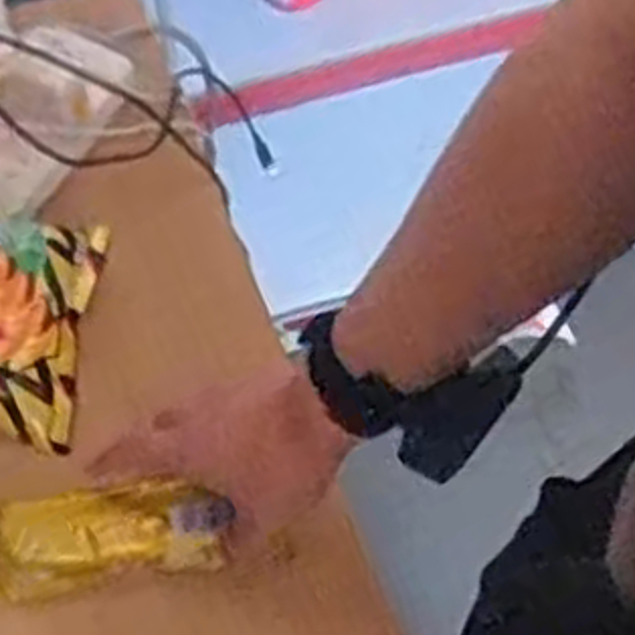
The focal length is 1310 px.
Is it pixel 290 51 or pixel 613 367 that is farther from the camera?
pixel 290 51

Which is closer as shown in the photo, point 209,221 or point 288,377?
point 288,377

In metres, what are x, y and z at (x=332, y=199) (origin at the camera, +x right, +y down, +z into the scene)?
(0.016, -0.121, 1.356)

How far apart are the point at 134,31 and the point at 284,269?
513 mm

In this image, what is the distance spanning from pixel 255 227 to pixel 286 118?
0.127 meters

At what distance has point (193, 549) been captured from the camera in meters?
0.702

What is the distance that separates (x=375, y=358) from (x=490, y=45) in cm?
82.6

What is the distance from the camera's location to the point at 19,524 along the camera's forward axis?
0.699 meters

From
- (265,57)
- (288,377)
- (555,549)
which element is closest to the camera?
(288,377)

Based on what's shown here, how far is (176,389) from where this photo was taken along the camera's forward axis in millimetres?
910

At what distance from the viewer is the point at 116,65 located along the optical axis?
0.854 metres

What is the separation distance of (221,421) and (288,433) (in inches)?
1.43

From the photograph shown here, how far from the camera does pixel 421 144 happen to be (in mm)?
1358

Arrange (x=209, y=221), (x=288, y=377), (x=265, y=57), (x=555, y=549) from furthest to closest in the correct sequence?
(x=265, y=57) > (x=209, y=221) > (x=555, y=549) > (x=288, y=377)

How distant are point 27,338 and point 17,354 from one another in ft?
0.035

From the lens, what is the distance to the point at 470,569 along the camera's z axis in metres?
0.915

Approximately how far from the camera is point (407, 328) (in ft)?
1.808

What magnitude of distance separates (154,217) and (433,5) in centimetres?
57.7

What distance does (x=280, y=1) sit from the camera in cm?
127.6

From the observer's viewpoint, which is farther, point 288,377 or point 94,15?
point 94,15

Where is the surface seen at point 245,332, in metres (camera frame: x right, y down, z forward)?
(-0.050, 0.011, 0.922)

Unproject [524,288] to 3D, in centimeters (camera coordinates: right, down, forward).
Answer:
(8.5, -1.2, 53.2)

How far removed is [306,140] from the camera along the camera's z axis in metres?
1.298
